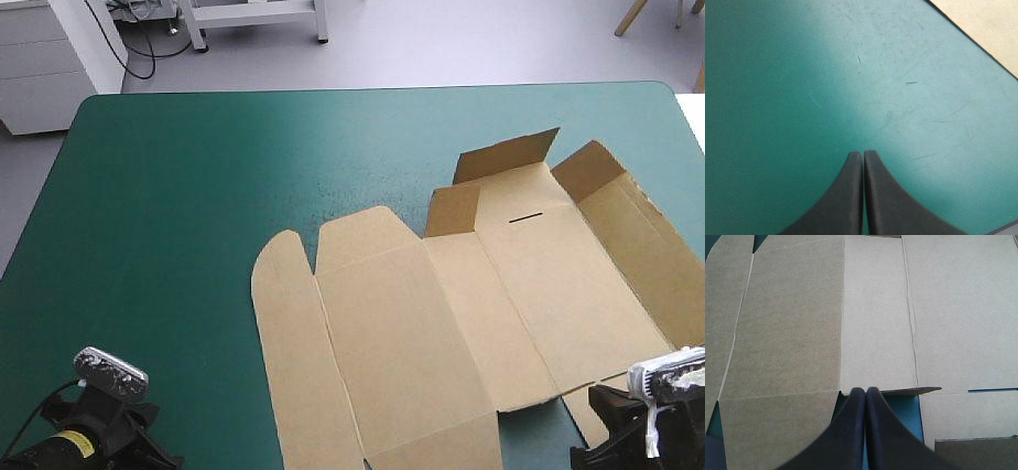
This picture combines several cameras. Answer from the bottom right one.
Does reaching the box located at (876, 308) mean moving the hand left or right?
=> Should be right.
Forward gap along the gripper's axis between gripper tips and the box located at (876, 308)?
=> 25.9 cm or so.
